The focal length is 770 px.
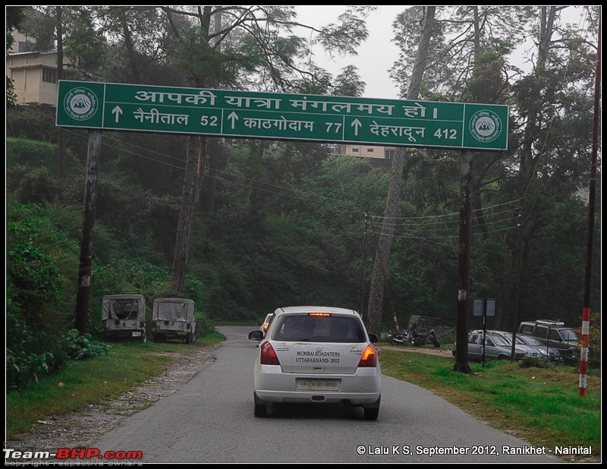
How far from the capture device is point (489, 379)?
19.8 metres

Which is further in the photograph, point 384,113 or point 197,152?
point 197,152

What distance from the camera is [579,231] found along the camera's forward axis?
46969 mm

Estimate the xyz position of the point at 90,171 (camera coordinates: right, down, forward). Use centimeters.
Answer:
(-558, -164, 2020)

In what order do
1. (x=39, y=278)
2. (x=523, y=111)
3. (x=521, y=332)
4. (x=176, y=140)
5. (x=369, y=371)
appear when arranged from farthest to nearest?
1. (x=176, y=140)
2. (x=523, y=111)
3. (x=521, y=332)
4. (x=39, y=278)
5. (x=369, y=371)

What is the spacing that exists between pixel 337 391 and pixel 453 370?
11065 millimetres

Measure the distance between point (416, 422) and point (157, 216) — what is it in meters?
45.0

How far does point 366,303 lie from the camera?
64562mm

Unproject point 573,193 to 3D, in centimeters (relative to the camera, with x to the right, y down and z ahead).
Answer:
(1692, -255, 4834)

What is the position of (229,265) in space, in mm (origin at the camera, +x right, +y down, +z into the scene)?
(-5891, 2447, 61375)

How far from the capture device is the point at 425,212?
206ft

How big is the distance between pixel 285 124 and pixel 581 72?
102 ft

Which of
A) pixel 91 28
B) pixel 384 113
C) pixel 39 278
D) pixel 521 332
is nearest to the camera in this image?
pixel 39 278

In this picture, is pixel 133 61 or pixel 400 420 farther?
pixel 133 61

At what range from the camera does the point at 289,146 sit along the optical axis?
4616 centimetres

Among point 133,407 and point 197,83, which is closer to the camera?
point 133,407

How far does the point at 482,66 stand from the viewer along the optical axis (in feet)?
155

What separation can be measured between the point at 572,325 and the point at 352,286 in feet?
63.5

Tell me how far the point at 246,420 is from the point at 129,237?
4417 cm

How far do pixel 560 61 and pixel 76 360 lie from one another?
38.9m

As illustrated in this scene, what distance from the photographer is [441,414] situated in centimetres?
1227

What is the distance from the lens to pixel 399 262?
198 ft

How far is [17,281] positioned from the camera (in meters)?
13.6
